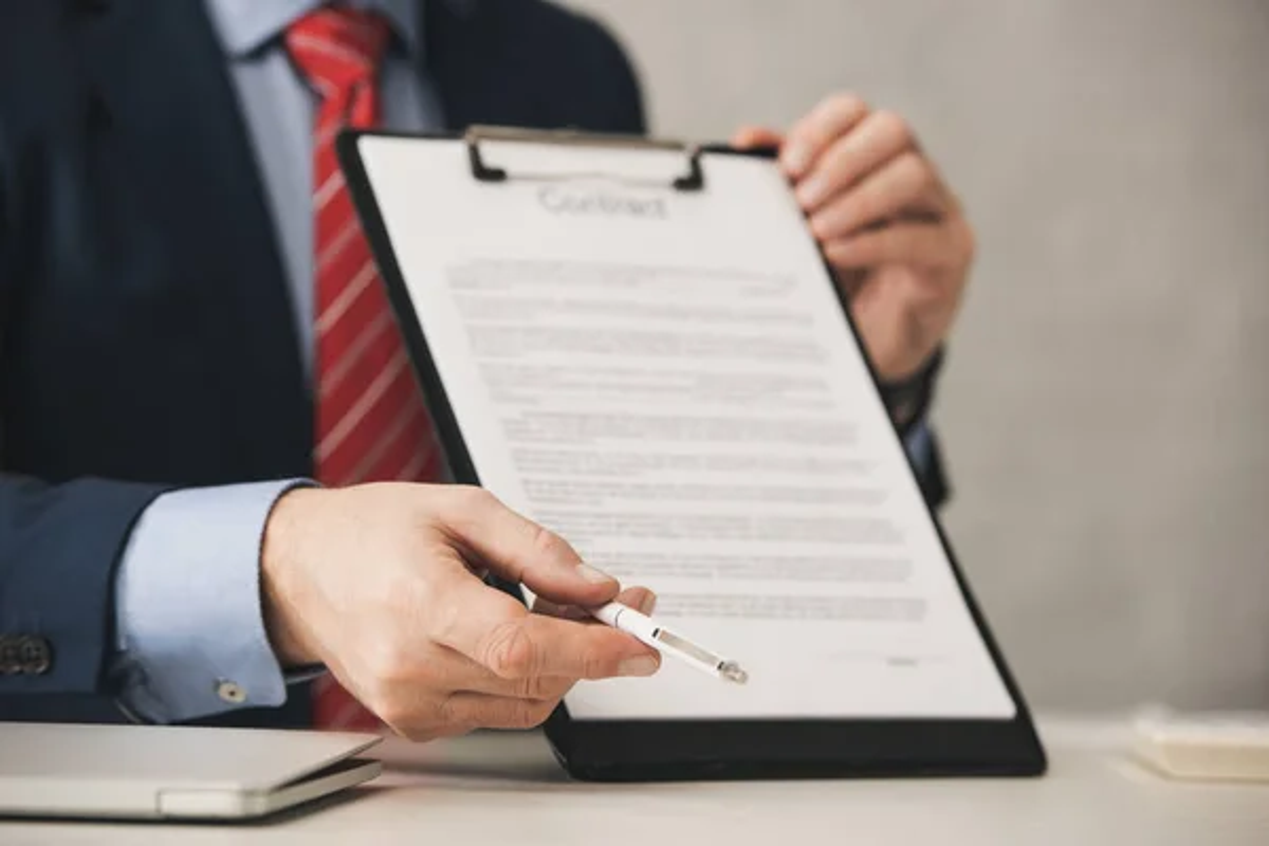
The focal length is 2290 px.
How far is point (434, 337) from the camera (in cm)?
95.0
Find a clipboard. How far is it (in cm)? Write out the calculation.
Position in the image: (479, 445)
Endpoints: (447, 140), (891, 775)
Span in pixels = √((891 - 447)² + (775 - 140)²) = 775 px
Actual span ≈ 32.0 cm
Distance from the camera = focal length · actual span / span in pixels = 2290 · 32.0 / 775 = 94.6 cm
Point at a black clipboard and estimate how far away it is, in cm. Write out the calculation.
Position in the image: (707, 737)
Endpoints: (358, 134), (866, 775)
Span in pixels = √((866 - 358)² + (775 - 134)²) = 818 px
Actual span ≈ 32.3 cm
Distance from the camera = focal length · actual span / span in pixels = 2290 · 32.3 / 818 = 90.4 cm
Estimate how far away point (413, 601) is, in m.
0.806
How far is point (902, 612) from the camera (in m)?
0.962
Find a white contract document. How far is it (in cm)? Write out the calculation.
Position in the image: (688, 421)
Endpoints: (377, 136), (935, 713)
Span in pixels = √((935 - 377)² + (713 - 136)²) = 803 px
Actual span ≈ 34.1 cm
Distance from the camera = focal length · actual span / span in pixels = 2290 · 34.1 / 803 = 97.2 cm
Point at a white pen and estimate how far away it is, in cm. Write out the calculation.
Position in the image: (669, 641)
Endpoints: (591, 610), (747, 679)
Span in pixels = √((747 - 591)² + (679 - 610)²) = 171 px
Actual span ≈ 5.9 cm
Distance from the camera = focal length · actual span / span in pixels = 2290 · 5.9 / 171 = 79.0 cm
